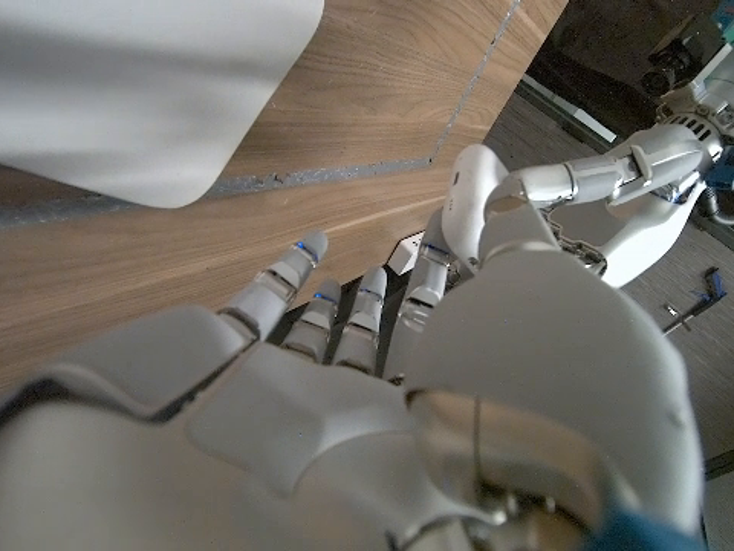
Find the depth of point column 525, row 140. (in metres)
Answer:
1.923 metres
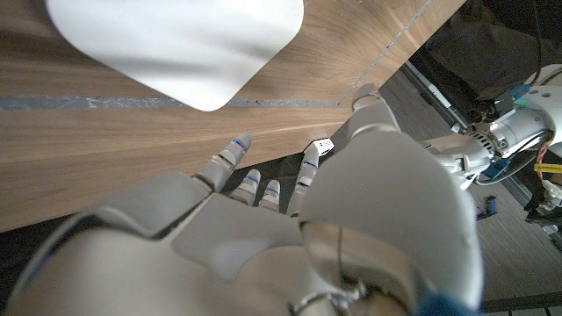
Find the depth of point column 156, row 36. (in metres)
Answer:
0.199 metres
